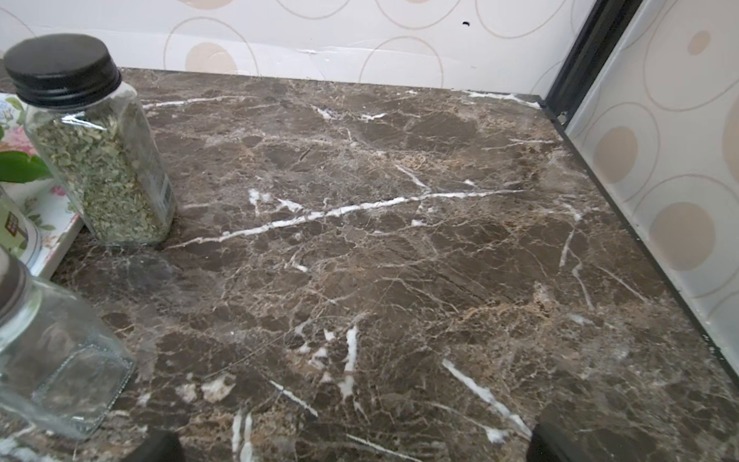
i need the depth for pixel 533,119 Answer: about 39.5 centimetres
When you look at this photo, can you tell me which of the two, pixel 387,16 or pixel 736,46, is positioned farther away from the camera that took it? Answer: pixel 387,16
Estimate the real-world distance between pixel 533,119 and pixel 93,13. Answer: about 47.7 centimetres
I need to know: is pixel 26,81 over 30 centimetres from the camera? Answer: no
